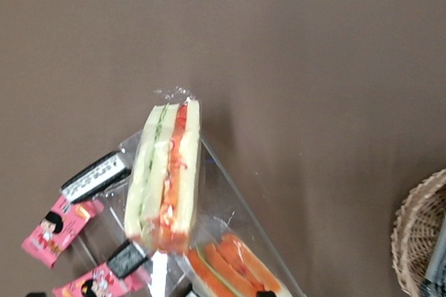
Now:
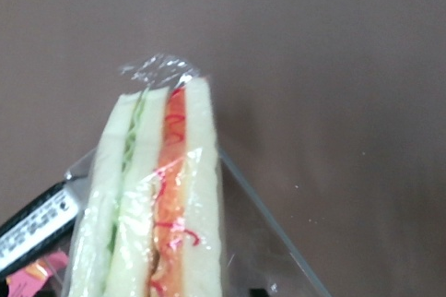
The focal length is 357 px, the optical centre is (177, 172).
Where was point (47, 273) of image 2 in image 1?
[89, 215]
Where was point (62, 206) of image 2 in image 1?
[114, 164]
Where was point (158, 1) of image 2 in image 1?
[174, 45]
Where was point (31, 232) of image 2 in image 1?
[95, 178]
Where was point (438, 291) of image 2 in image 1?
[344, 247]
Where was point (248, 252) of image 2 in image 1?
[222, 215]
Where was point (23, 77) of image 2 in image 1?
[78, 87]
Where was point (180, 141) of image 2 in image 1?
[182, 128]
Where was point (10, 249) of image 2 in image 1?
[82, 187]
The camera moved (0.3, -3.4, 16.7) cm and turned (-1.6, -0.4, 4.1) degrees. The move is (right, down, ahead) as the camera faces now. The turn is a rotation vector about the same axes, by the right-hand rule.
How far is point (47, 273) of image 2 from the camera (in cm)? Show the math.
Match in image 1: (89, 215)
Lens distortion: small
Corrected for the turn = (89, 215) rotated by (1.6, 0.4, -4.1) degrees = (95, 211)
Disparity in y = 211 - 273 = -62 px
Pixels from centre = 211 - 172 = 39 px
Depth = (focal length × move down - pixels from centre × move ahead) / disparity = (357 × (-3.4) - 39 × 16.7) / (-62) = (-1213.8 - 651.3) / (-62) = -1865.1 / (-62) = 30.1 cm
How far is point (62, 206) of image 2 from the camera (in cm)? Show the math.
Match in image 1: (114, 164)
Lens distortion: small
Corrected for the turn = (114, 164) rotated by (1.6, 0.4, -4.1) degrees = (116, 158)
Disparity in x = 116 - 62 = 54 px
Pixels from centre = 116 - 177 = -61 px
Depth = (focal length × move right - pixels from centre × move ahead) / disparity = (357 × 0.3 - (-61) × 16.7) / 54 = (107.1 - (-1018.7)) / 54 = 1125.8 / 54 = 20.8 cm
